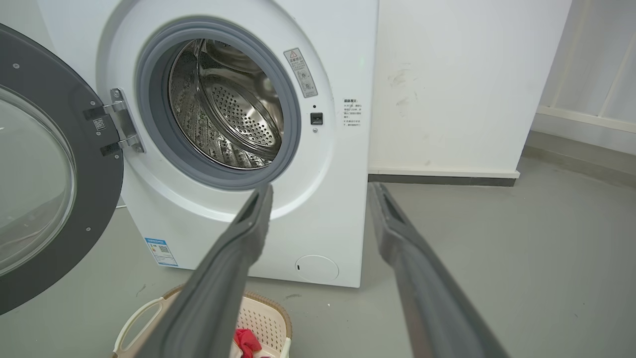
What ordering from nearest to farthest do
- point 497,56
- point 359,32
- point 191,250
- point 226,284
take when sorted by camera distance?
point 226,284, point 359,32, point 191,250, point 497,56

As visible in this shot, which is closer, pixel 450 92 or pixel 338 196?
pixel 338 196

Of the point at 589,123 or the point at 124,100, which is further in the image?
the point at 589,123

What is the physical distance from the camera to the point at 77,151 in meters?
0.436

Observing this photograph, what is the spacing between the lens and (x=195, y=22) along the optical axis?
40.5cm

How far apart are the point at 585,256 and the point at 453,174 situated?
496 mm

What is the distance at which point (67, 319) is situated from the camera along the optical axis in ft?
2.108

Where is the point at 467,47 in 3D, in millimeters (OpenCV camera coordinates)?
(545, -461, 861)

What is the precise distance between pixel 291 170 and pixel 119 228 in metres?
0.896

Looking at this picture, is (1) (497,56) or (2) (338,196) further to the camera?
(1) (497,56)

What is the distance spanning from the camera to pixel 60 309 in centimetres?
67.2

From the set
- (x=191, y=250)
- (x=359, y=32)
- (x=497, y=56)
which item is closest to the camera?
(x=359, y=32)

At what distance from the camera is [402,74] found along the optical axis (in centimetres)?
93.5

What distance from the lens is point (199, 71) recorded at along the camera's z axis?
0.827 meters

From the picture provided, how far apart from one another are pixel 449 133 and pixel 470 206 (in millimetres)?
311

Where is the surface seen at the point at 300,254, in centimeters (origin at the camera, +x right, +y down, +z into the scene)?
(-3.7, 19.8, 62.6)

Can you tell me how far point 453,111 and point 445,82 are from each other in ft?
0.397

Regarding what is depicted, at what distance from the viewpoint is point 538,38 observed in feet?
2.672

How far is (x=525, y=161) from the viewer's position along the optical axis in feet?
4.144

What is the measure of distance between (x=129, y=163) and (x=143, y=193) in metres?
0.081

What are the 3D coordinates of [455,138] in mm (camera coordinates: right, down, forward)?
(584, -160, 1014)

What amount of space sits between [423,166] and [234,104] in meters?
0.822

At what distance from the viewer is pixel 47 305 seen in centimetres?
68.4
